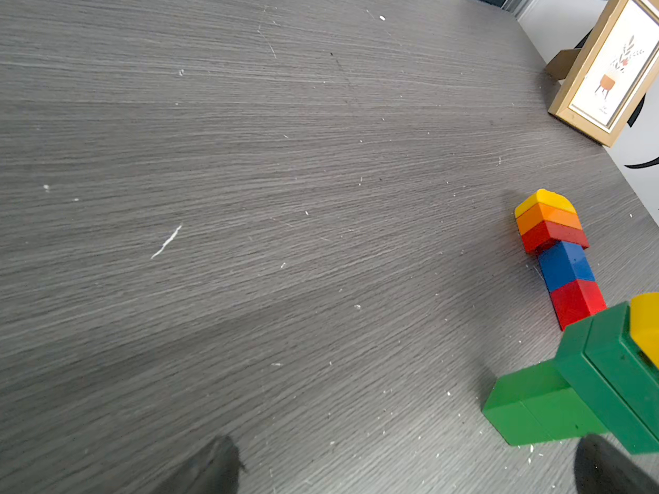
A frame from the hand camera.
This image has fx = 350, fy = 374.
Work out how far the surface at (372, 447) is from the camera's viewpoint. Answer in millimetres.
193 millimetres
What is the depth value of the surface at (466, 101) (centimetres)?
42.3 centimetres
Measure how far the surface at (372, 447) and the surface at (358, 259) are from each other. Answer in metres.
0.113 metres
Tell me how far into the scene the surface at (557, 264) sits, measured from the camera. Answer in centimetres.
29.9 centimetres
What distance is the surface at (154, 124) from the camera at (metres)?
0.245 metres
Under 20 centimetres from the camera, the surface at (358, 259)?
no
